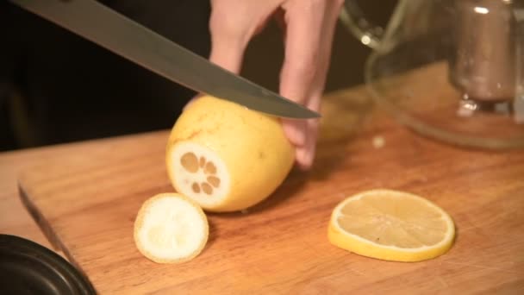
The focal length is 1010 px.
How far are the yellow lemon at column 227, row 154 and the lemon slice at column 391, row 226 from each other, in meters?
roughly 0.092 m
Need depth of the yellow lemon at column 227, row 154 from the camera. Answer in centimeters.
It's 50.9 cm away.
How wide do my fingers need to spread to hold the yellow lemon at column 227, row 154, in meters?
Just about 0.064 m.
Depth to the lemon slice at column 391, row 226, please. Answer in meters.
Its depth is about 0.518 m.
